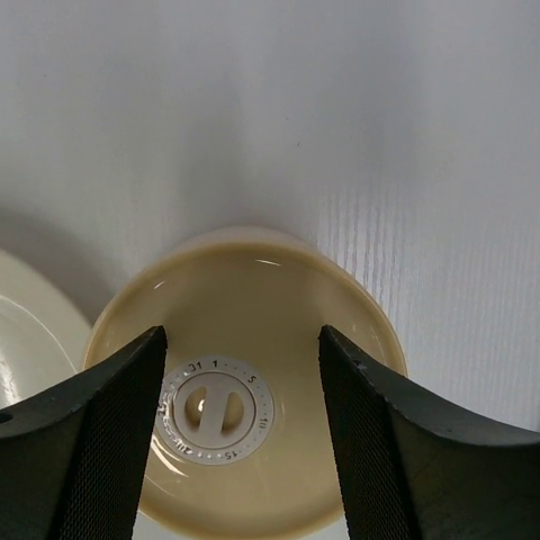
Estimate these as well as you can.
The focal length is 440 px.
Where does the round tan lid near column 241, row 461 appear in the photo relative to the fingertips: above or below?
Below.
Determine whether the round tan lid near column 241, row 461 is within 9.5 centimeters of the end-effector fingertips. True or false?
True.
